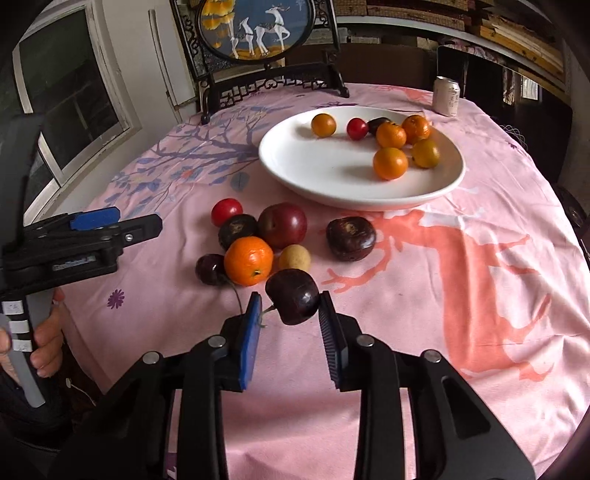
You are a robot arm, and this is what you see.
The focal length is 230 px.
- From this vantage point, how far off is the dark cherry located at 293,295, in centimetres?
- Roughly 11.6 centimetres from the viewpoint.
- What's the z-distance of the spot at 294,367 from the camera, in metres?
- Maybe 0.131 metres.
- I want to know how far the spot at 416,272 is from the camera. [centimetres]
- The depth is 16.1 centimetres.
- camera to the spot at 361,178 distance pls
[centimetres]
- I'd say 23.7 centimetres.
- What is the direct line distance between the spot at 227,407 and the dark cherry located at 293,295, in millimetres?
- Around 91 millimetres.
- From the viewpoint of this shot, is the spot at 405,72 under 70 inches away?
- yep
